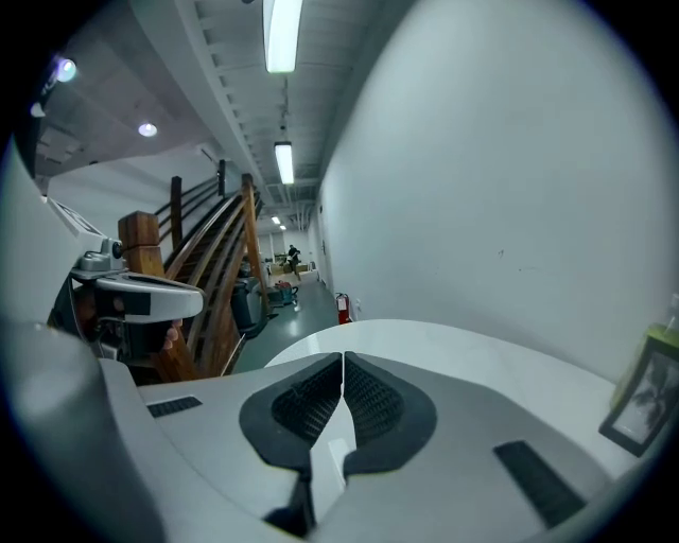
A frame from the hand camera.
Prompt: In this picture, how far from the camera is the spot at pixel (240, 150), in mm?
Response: Approximately 1576 millimetres.

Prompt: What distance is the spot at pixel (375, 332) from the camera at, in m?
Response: Its depth is about 0.467 metres.

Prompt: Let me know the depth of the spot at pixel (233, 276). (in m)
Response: Looks like 1.778 metres.

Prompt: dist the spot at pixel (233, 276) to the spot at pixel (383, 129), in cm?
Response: It comes to 210.3 centimetres.

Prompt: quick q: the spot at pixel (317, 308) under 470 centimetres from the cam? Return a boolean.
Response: true

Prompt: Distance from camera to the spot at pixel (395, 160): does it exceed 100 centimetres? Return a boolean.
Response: false

